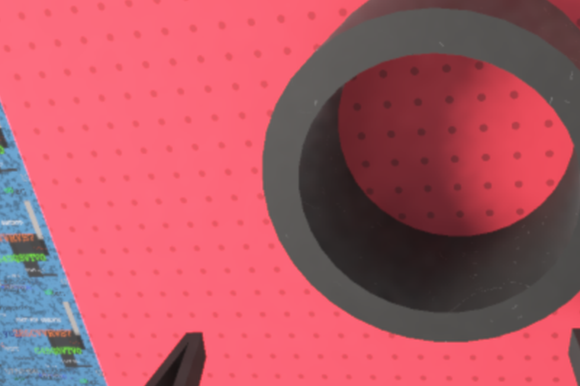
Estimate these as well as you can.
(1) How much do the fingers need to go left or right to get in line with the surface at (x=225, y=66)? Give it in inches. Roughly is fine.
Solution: left 2 inches
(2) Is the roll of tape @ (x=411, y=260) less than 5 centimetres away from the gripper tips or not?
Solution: no
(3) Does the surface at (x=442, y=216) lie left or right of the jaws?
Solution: right
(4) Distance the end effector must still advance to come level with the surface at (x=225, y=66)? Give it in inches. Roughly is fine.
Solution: 5 inches
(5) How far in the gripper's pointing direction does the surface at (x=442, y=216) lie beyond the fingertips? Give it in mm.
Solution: 107 millimetres
